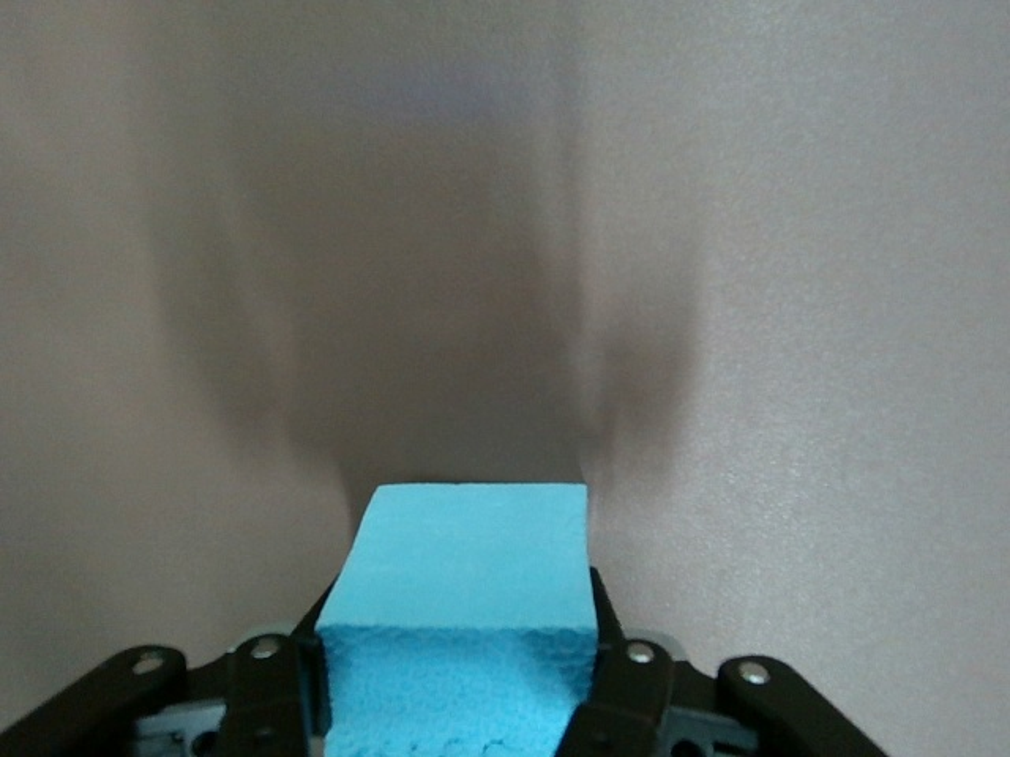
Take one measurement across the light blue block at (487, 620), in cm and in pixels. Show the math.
Physical size ~ 5.3 cm
Edge pixels: (319, 620), (594, 620)
Size in the image = 594 - 319 = 275 px
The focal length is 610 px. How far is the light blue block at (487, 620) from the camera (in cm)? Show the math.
Depth = focal length * physical size / size in the image = 610 * 5.3 / 275 = 11.8 cm
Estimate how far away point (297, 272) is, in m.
0.163
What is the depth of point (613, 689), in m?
0.101
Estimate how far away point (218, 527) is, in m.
0.191
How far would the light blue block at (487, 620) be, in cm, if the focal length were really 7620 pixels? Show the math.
Depth = focal length * physical size / size in the image = 7620 * 5.3 / 275 = 146.9 cm
